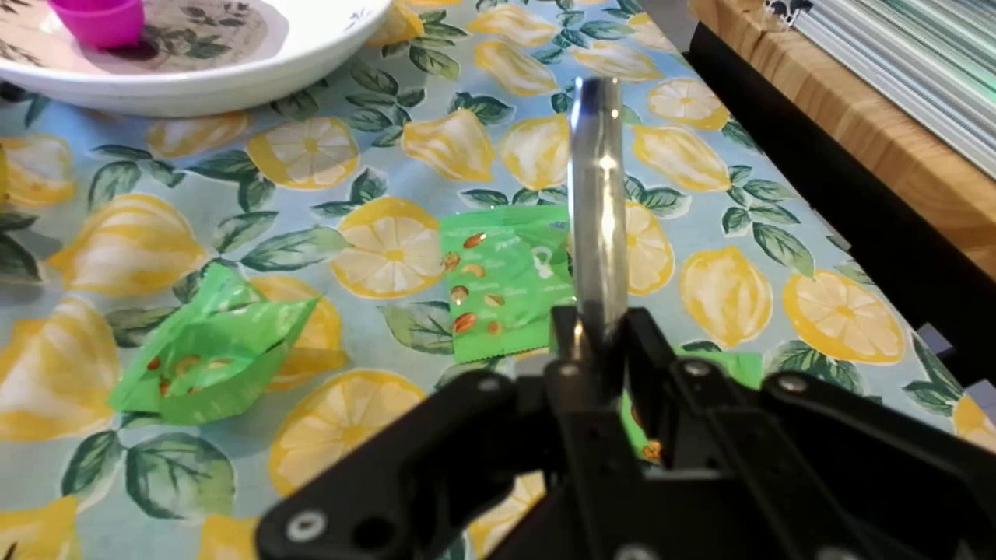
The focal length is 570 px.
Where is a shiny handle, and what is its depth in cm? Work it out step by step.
Pixel: (596, 176)
Opposite edges: (593, 77), (600, 352)
Apparent size = sqrt((600 - 593)^2 + (352 - 77)^2) = 275 px
True size ≈ 7.7 cm
Depth = focal length * true size / apparent size = 570 * 7.7 / 275 = 16.0 cm
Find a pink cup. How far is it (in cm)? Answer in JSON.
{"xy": [105, 22], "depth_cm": 40.5}
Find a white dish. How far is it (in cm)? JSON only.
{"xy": [229, 53], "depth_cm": 45.0}
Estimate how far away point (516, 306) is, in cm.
33.4
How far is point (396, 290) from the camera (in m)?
0.34
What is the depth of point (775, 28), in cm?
49.2
